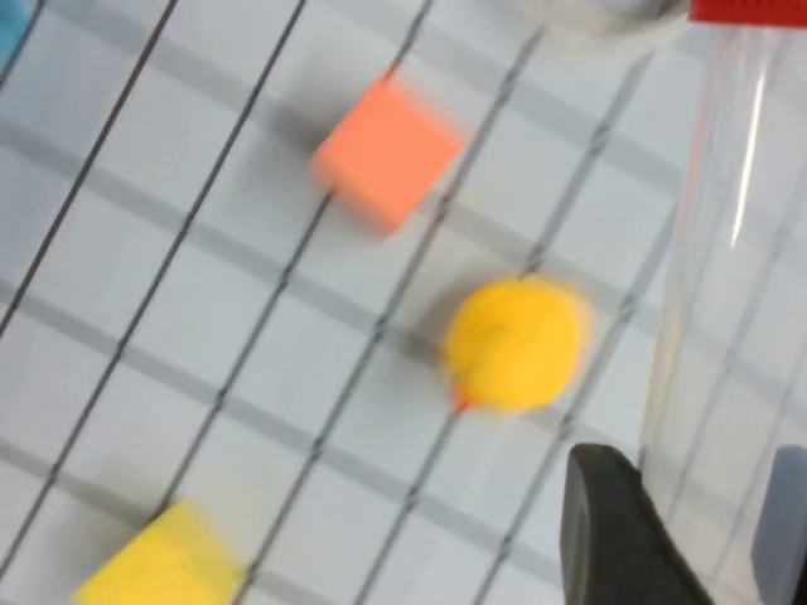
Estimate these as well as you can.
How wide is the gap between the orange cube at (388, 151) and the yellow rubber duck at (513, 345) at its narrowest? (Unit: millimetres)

37

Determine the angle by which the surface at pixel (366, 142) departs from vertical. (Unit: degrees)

84

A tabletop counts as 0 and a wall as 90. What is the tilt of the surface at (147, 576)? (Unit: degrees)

3

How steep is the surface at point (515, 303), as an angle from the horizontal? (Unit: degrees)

38

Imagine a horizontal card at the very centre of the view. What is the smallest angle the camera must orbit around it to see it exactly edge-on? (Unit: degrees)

86

